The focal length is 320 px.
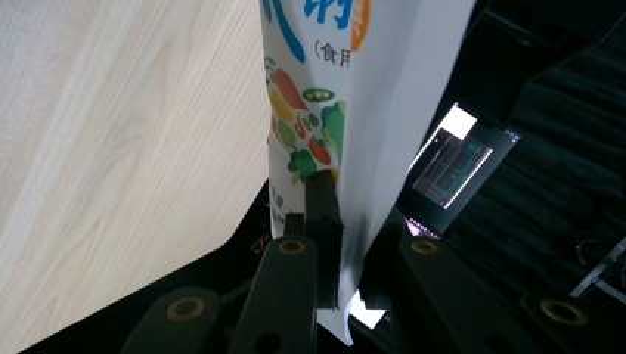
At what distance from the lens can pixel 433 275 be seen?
6.1 centimetres

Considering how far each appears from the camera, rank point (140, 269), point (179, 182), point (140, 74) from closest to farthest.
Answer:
point (140, 74), point (179, 182), point (140, 269)

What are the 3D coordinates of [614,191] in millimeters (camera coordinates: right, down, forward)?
(1359, 65, 1432)

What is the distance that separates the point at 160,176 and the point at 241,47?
0.140 metres

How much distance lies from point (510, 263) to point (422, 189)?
0.642m

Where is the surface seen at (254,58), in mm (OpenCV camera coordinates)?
(-57, -117, 316)

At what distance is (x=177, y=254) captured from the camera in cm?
43.8

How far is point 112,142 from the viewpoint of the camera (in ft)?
0.741

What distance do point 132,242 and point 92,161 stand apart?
132 millimetres

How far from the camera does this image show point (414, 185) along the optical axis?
1407mm

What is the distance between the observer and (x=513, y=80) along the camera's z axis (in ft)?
4.237

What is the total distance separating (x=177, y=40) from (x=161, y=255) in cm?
28.0

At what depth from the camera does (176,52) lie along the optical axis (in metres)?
0.227

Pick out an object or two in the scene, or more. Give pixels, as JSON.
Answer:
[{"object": "pouch", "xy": [325, 89]}]

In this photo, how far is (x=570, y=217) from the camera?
148.6cm

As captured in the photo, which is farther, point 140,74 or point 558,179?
point 558,179

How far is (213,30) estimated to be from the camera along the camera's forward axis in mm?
245

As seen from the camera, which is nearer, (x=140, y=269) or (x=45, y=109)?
(x=45, y=109)
